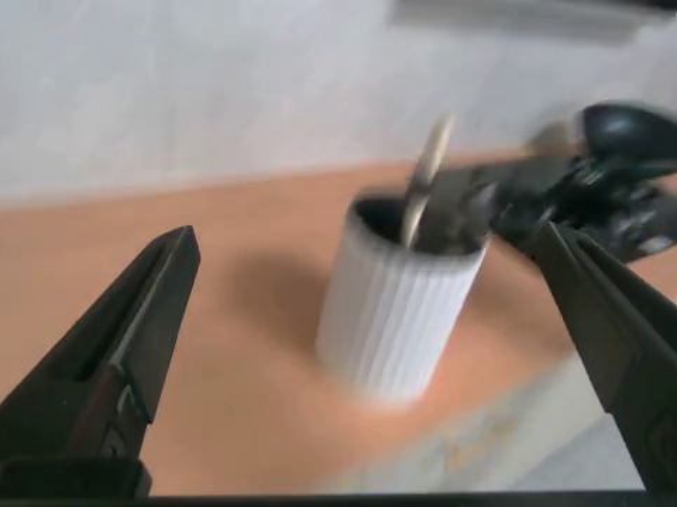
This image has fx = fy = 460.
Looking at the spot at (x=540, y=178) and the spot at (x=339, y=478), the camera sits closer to the spot at (x=339, y=478).
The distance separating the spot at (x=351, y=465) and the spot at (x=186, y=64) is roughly 64.4 centimetres.
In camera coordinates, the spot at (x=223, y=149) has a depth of 86.6 centimetres.
